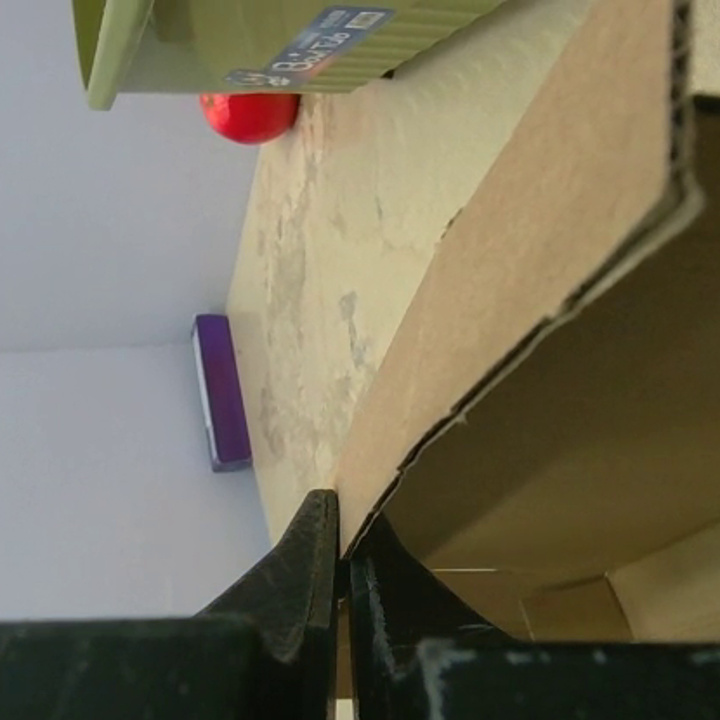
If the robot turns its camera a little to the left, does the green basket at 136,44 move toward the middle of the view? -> Yes
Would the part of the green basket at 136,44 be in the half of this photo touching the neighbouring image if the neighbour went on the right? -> No
